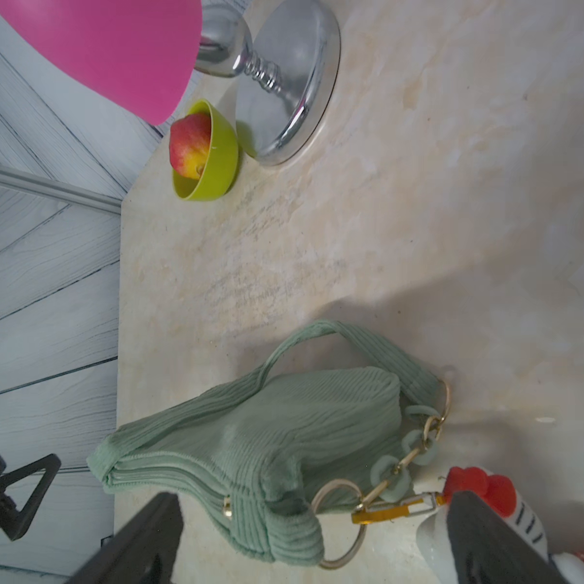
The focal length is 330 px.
Operator: If this picture were rotated 180 degrees, would the red-yellow fruit at (190, 132) end up to the left or right of the plush cat keychain at (498, 493)?
Robot: right
Operator: Which side of the plush cat keychain at (498, 493) would you tap to send it away from the middle of the picture, right or left?
Robot: left
Operator: If x were measured leftward from the right edge, which of the red-yellow fruit at (190, 132) and the image centre would have the higher x, the centre or the object?
Robot: the object
Operator: If a fog effect that thickens with distance were added to this image, which of the plush cat keychain at (498, 493) or the red-yellow fruit at (190, 132) would look more washed out?
Robot: the red-yellow fruit
Operator: To bring the camera into contact with one of the plush cat keychain at (498, 493) or the red-yellow fruit at (190, 132), which needs less travel?
Robot: the plush cat keychain
